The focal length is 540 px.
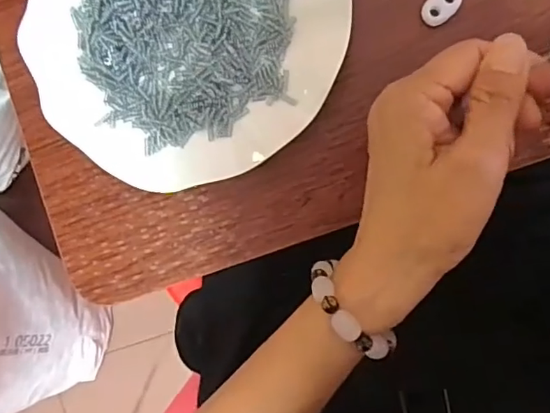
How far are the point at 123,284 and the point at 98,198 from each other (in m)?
0.055

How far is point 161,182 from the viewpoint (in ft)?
0.979

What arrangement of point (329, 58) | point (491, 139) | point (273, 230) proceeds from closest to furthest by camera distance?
point (491, 139) → point (329, 58) → point (273, 230)

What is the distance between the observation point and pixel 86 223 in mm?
332

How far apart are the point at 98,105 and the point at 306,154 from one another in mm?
125

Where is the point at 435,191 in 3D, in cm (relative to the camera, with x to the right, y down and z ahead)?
(6.4, -0.6, 21.7)

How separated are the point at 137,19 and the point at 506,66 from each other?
0.201 m

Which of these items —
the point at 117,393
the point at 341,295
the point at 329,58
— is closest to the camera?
the point at 341,295

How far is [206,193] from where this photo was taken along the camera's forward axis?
0.320m

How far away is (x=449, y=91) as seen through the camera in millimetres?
233

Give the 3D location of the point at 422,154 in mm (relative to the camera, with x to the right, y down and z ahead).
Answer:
(61, -22, 224)

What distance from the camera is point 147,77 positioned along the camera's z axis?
1.024 ft

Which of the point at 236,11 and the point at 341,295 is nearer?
the point at 341,295

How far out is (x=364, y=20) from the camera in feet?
0.988

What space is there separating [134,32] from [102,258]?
138 millimetres

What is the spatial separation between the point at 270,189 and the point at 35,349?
0.586 meters

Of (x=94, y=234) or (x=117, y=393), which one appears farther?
(x=117, y=393)

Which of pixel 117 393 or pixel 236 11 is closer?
pixel 236 11

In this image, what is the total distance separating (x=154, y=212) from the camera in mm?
327

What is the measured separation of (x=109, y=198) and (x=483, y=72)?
0.222 meters

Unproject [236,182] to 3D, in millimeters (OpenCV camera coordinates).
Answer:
(-23, -14, 316)

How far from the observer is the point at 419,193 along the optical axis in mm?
222

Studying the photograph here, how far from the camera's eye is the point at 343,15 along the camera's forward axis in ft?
0.914
